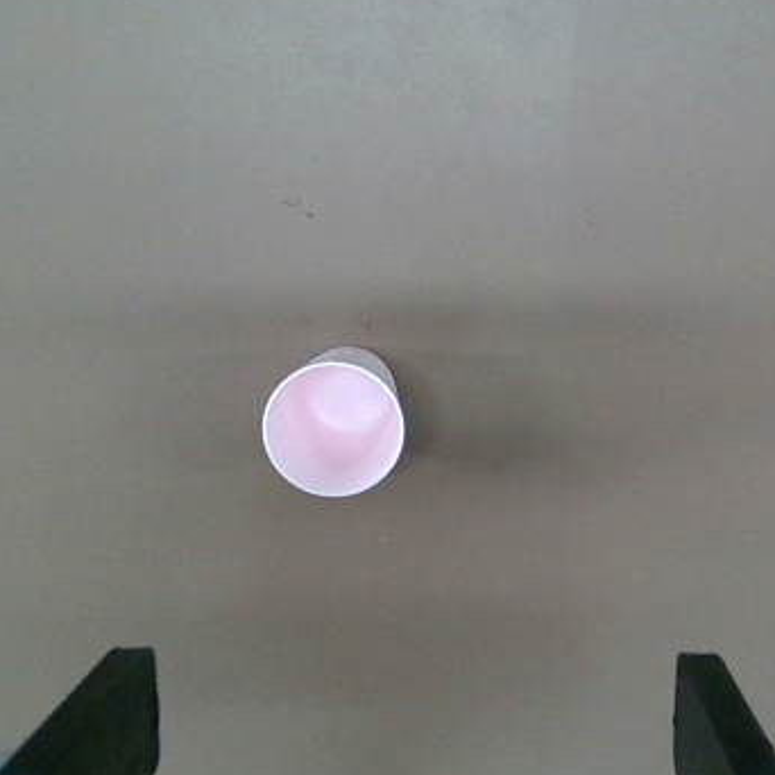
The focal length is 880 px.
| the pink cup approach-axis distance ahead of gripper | 38.6 centimeters |
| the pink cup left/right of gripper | left |
